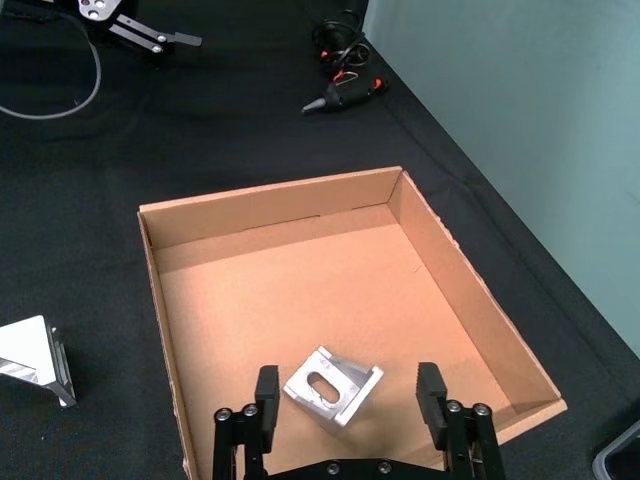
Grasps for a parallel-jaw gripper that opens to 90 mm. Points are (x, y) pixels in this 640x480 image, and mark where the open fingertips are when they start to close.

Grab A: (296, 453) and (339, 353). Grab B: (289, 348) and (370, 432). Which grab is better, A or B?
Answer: B

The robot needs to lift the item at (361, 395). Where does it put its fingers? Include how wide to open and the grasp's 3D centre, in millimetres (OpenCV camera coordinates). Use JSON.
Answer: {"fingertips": [[293, 349], [371, 420]], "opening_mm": 63, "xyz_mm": [7, 87, 240]}

